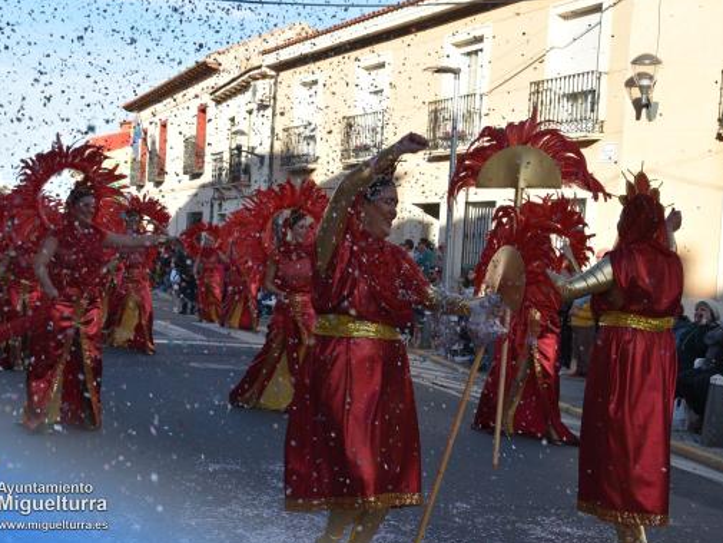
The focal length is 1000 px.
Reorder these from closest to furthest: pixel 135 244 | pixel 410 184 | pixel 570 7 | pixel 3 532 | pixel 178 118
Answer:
pixel 3 532 → pixel 135 244 → pixel 570 7 → pixel 410 184 → pixel 178 118

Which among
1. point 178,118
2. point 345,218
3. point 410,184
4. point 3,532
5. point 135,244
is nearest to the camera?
point 345,218

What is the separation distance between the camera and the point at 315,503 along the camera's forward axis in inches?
158

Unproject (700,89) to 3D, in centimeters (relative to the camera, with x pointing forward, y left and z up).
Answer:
(1541, -520, 279)

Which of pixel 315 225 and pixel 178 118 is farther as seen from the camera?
pixel 178 118

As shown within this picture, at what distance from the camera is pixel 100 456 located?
6.73 meters

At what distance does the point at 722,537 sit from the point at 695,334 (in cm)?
496

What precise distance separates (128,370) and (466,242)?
390 inches

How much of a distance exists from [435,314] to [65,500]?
251cm

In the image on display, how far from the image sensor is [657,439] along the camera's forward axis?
15.6 feet

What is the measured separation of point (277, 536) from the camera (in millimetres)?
4970

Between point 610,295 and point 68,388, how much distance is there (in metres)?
4.30

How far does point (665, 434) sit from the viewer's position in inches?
189

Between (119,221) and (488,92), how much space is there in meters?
9.52

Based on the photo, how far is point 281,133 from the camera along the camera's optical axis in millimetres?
26820

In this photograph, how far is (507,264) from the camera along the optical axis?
4.31 meters

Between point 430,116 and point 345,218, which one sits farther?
point 430,116

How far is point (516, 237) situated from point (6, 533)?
2874 millimetres

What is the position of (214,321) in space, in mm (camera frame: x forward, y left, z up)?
(19961, 2946, -1001)

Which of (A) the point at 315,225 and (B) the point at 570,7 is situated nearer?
(A) the point at 315,225

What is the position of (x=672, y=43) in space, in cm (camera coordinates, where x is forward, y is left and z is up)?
(1561, -482, 353)

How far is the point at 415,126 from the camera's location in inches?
811

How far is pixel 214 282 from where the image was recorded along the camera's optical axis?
780 inches
